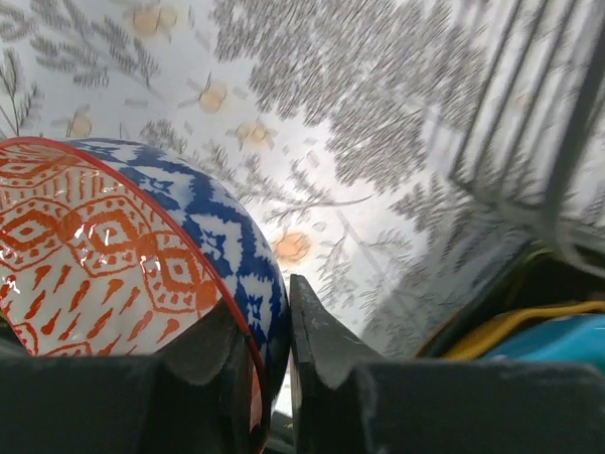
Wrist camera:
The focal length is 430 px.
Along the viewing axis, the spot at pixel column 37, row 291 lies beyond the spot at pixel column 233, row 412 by 9.1 cm.
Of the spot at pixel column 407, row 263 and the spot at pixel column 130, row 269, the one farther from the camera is the spot at pixel column 407, row 263.
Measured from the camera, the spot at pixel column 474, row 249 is 27.9 cm away.
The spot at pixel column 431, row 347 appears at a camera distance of 24.7 cm.
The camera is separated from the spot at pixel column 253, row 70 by 22.3 cm.
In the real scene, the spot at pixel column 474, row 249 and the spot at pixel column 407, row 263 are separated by 4.6 cm, point to point.
